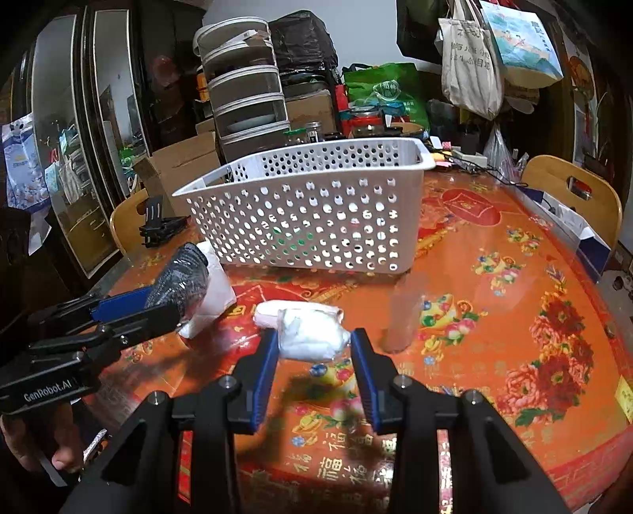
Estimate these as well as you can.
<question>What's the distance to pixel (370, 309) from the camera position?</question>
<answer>9.1 inches</answer>
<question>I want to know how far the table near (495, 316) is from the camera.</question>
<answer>7.3 inches</answer>
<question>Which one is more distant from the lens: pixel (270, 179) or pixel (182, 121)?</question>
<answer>pixel (182, 121)</answer>
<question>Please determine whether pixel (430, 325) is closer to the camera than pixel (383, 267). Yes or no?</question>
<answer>yes</answer>
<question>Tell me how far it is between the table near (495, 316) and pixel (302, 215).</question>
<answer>8.5 inches</answer>
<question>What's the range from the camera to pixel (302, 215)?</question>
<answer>8.8 inches</answer>
